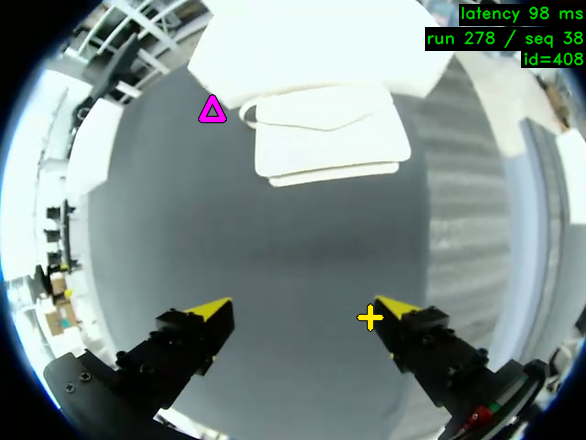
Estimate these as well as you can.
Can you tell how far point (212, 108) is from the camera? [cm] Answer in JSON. {"answer_cm": 32.2}
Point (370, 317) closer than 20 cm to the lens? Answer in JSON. {"answer": false}
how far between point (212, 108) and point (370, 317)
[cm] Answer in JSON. {"answer_cm": 49.4}
